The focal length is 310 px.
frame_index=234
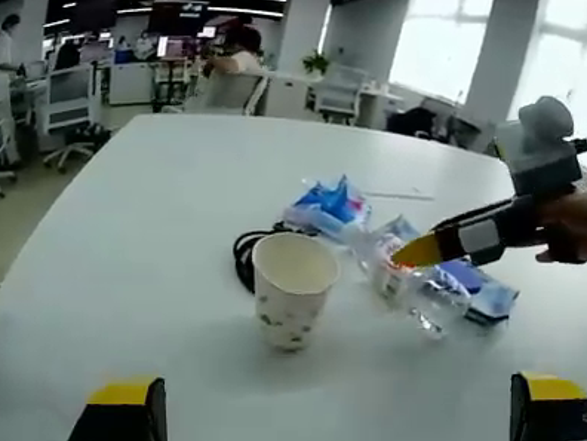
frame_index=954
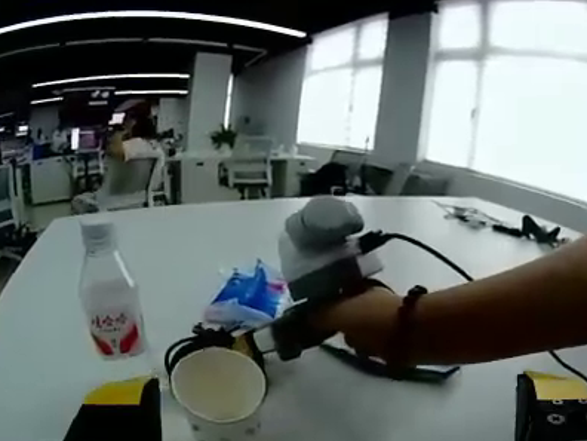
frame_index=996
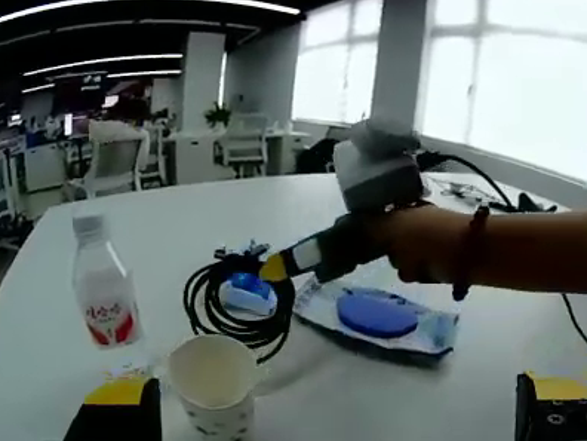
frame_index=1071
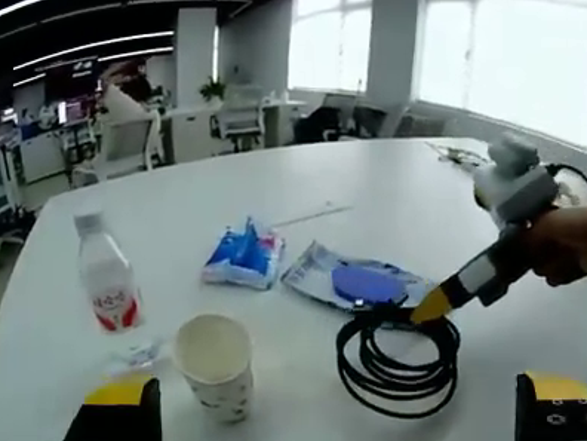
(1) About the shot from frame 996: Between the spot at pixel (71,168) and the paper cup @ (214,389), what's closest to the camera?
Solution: the paper cup @ (214,389)
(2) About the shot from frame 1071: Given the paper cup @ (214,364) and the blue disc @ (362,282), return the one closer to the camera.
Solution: the paper cup
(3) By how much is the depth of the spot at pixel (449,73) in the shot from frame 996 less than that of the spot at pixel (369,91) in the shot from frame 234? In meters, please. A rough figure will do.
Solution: 0.87 m
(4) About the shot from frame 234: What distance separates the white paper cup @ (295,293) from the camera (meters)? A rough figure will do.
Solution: 0.21 m
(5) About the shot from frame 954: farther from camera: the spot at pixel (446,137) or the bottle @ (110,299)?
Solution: the spot at pixel (446,137)
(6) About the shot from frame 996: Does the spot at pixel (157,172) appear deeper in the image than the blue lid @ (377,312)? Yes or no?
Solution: yes
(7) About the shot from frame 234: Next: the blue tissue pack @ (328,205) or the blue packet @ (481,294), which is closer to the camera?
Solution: the blue packet
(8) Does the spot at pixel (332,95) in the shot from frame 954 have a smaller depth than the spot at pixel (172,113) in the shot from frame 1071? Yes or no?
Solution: no
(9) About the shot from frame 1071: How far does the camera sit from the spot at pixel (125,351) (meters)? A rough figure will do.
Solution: 0.31 m
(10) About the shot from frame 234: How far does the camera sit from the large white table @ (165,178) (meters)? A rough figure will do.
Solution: 0.52 m
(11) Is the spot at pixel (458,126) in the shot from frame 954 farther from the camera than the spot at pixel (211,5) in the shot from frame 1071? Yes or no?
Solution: no
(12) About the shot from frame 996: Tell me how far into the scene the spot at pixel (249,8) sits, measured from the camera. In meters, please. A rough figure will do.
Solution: 4.47 m
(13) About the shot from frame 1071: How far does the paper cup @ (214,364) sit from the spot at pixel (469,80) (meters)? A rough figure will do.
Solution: 2.85 m
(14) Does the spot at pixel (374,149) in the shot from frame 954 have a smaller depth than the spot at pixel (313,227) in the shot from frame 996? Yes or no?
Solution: no
